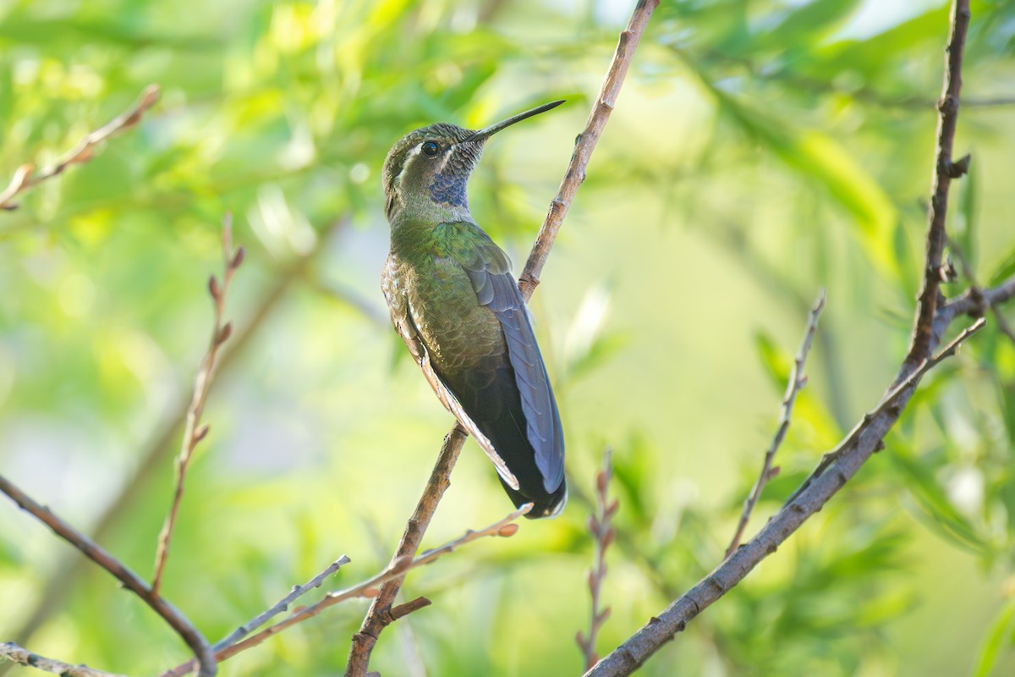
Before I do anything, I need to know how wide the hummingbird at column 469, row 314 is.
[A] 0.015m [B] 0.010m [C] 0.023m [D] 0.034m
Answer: D
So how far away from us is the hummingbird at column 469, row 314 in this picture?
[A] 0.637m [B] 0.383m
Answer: B
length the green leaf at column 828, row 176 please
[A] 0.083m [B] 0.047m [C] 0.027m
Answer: A
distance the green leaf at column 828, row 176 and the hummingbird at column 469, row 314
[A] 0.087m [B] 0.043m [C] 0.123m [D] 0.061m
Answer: C
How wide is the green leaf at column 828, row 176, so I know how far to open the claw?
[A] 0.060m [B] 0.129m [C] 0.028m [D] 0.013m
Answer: D
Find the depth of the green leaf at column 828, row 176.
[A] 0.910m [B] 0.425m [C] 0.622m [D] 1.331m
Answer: B
